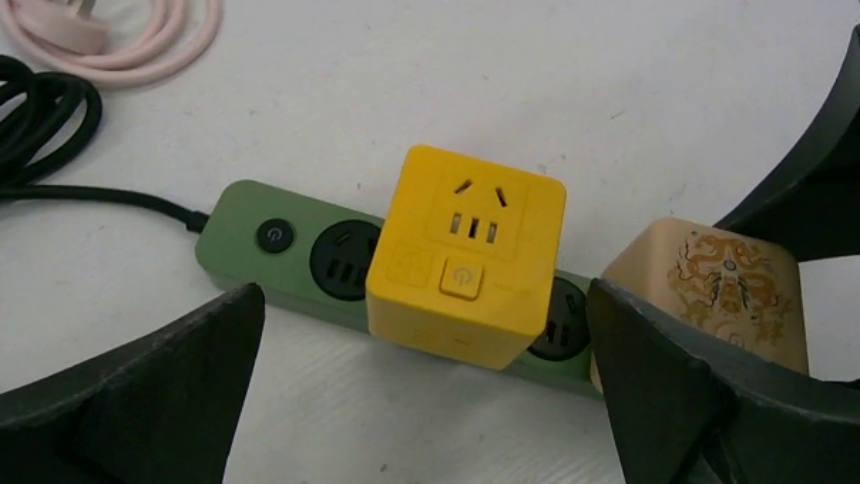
<question>To slide the yellow cube plug until it touches the green power strip, which way, left or right, must the yellow cube plug be pushed as seen in the image?</question>
<answer>left</answer>
<question>If the arm carries something sideways from the green power strip to the yellow cube plug, which direction does it move across the picture, right or left?</question>
<answer>right</answer>
